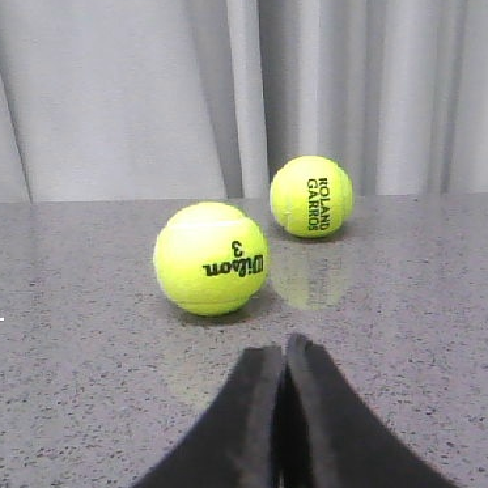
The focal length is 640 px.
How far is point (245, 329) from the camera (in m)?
0.38
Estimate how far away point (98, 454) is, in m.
0.27
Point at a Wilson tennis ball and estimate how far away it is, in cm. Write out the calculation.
Pixel: (209, 251)
Edge pixels: (169, 299), (250, 218)
Size in the image = √((250 − 169)² + (299 − 218)²) = 115 px
Physical size ≈ 6.6 cm
Distance from the camera = focal length × physical size ÷ size in the image = 640 × 6.6 ÷ 115 = 36.7 cm
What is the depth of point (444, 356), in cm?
34.0
